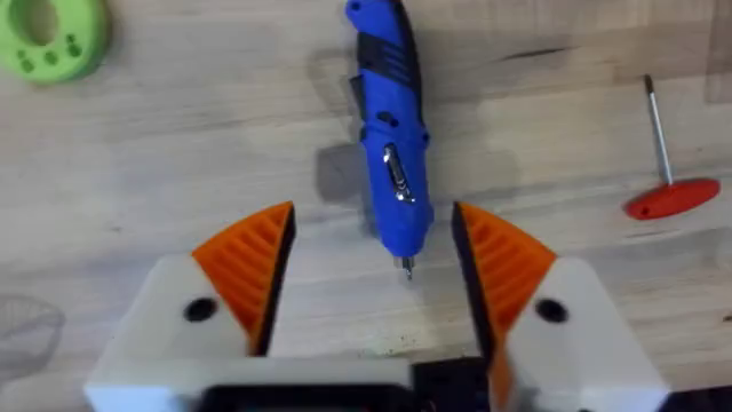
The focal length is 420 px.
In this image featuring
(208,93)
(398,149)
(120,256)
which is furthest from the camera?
(120,256)

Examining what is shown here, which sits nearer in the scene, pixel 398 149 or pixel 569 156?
pixel 398 149

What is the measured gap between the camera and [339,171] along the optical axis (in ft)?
1.196

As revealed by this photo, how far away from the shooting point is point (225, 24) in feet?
1.096

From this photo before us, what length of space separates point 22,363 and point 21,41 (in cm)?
29.4

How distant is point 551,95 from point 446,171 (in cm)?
10.9

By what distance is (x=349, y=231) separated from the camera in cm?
37.8

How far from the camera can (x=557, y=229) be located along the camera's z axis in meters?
0.384

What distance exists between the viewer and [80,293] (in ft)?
1.253

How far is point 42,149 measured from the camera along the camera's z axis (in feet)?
1.152

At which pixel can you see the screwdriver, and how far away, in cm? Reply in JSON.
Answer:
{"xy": [390, 149], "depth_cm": 31.9}

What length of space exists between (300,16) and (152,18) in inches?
4.59

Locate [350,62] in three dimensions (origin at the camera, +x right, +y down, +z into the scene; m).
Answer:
(-0.017, -0.113, 0.344)

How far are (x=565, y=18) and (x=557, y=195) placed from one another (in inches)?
5.84

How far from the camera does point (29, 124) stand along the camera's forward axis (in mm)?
346

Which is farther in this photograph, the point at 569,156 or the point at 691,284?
the point at 691,284

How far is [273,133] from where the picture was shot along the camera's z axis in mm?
355

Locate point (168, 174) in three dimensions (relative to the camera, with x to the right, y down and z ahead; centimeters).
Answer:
(-17.4, -2.2, 36.0)
